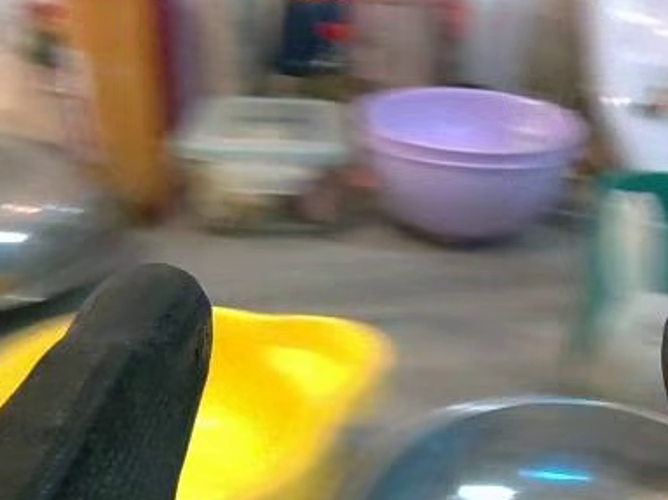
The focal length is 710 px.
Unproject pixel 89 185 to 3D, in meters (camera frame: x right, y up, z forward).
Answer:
(-0.127, 0.034, 0.383)

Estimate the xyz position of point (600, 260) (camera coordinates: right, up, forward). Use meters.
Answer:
(0.101, -0.004, 0.260)

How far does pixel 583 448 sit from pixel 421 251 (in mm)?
216

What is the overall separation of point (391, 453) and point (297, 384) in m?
0.041

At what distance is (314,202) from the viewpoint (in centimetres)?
44.6

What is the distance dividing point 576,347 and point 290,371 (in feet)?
0.514

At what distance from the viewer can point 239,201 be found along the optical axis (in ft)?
1.433

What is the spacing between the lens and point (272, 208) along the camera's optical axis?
0.442m

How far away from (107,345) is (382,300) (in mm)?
302

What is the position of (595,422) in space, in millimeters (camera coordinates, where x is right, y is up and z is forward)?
(87, -58, 229)

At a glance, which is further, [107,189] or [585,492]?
[107,189]

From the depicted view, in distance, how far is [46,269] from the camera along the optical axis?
34.2cm

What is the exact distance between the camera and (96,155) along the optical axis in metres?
0.427

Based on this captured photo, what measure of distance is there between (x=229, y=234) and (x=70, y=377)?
1.260 ft

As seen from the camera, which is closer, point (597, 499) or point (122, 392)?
point (122, 392)

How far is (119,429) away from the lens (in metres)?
0.069

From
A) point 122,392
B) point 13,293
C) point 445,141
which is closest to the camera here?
point 122,392

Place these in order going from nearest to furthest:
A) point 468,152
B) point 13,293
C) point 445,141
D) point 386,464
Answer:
1. point 386,464
2. point 13,293
3. point 468,152
4. point 445,141

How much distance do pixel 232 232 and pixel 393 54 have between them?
0.603 feet

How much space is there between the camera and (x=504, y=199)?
408 millimetres

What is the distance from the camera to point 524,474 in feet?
0.724

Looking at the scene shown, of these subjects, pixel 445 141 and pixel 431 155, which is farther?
pixel 445 141

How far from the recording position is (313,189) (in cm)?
43.7
